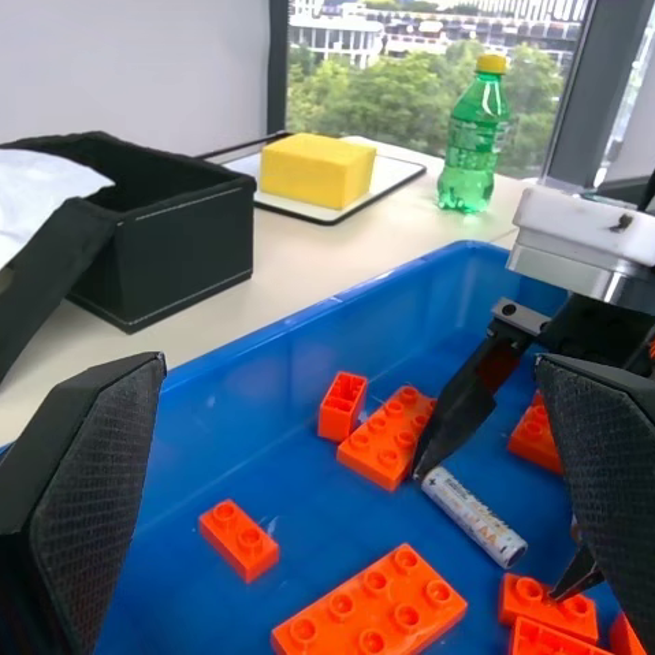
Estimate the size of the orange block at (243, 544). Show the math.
Physical size ≈ 3.1 cm
Edges: (211, 510), (267, 568)
Size in the image = √((267 − 211)² + (568 − 510)²) = 81 px
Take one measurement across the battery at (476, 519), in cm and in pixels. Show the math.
Physical size ≈ 4.7 cm
Edges: (429, 473), (517, 558)
Size in the image = √((517 − 429)² + (558 − 473)²) = 122 px
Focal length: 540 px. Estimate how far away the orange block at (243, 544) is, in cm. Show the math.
Depth = focal length × physical size / size in the image = 540 × 3.1 / 81 = 20.7 cm
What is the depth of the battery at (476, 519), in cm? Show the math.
Depth = focal length × physical size / size in the image = 540 × 4.7 / 122 = 20.8 cm
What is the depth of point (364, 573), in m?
0.188
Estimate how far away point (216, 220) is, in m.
0.376
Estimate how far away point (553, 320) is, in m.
0.216
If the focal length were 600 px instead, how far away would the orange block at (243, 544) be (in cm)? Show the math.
Depth = focal length × physical size / size in the image = 600 × 3.1 / 81 = 23.0 cm
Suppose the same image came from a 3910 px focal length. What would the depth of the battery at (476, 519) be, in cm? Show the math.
Depth = focal length × physical size / size in the image = 3910 × 4.7 / 122 = 150.6 cm
